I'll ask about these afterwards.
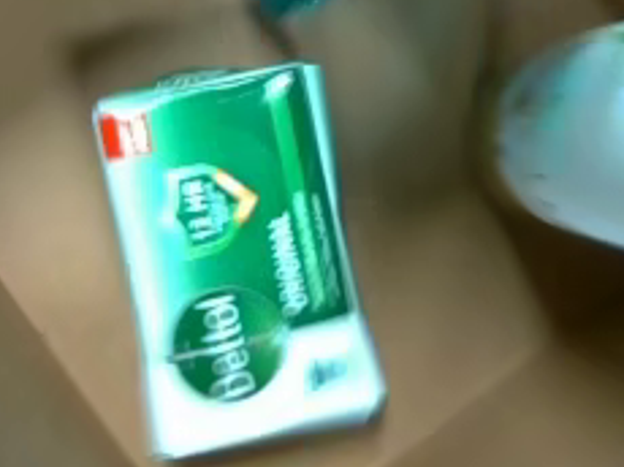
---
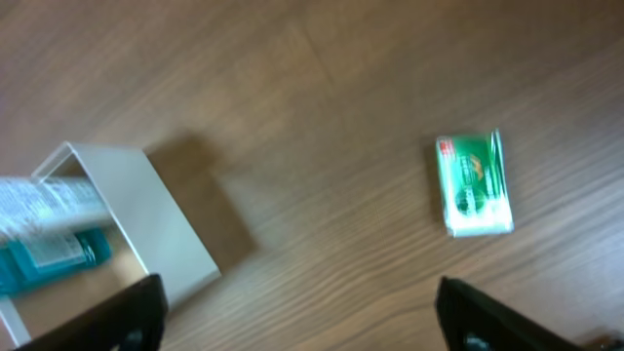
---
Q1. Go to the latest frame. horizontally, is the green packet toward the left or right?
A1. right

